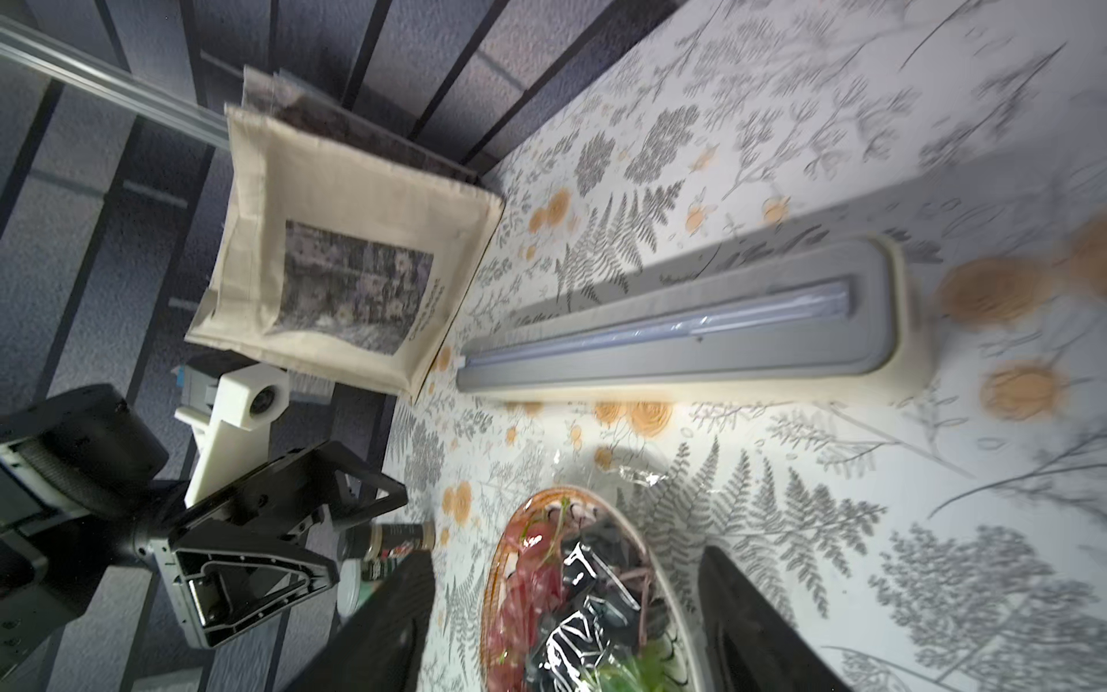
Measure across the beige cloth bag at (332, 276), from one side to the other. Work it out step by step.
True size ≈ 30.4 cm
Edges: (307, 373), (366, 153)
Apparent size = √((366 - 307)² + (373 - 153)²) = 228 px
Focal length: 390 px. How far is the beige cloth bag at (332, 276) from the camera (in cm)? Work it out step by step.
Distance from the camera = focal length × true size / apparent size = 390 × 30.4 / 228 = 52.0 cm
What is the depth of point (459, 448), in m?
0.498
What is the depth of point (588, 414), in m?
0.327
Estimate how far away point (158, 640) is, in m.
0.604
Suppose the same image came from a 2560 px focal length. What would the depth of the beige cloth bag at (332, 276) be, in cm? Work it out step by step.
Distance from the camera = focal length × true size / apparent size = 2560 × 30.4 / 228 = 341.3 cm
